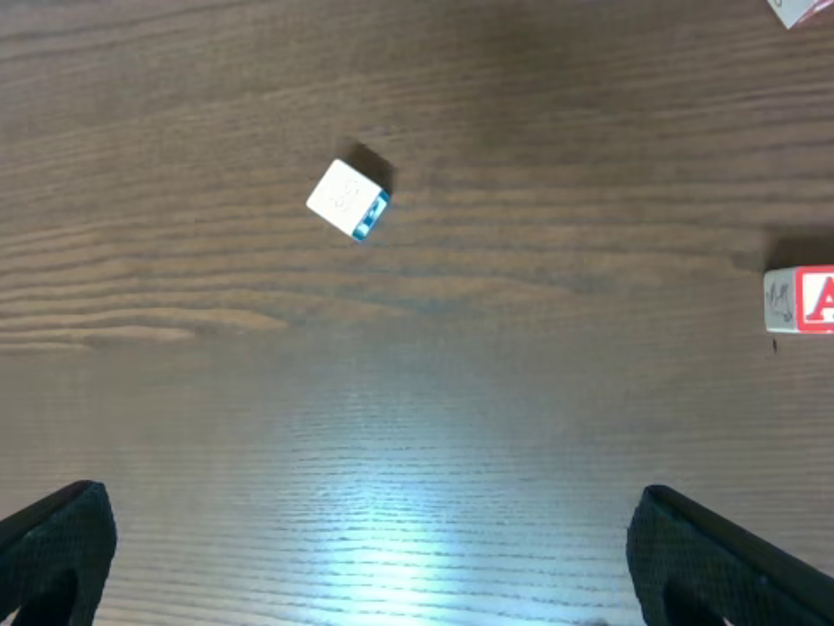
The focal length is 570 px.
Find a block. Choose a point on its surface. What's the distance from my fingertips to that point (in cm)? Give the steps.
Where the fingertips would meet: at (359, 514), depth ≈ 9.5 cm
Block: at (348, 200), depth ≈ 29.7 cm
Ahead = object depth − fingertip depth = 29.7 − 9.5 = 20.2 cm
Right of the fingertips ≈ -0.8 cm
Down from the fingertips ≈ -9.3 cm
Total distance = √(ahead² + right² + down²) = √(20.2² + (-0.8)² + (-9.3)²) = 22.3 cm
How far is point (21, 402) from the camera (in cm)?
37.6
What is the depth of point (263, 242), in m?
0.339
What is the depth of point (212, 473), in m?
0.346
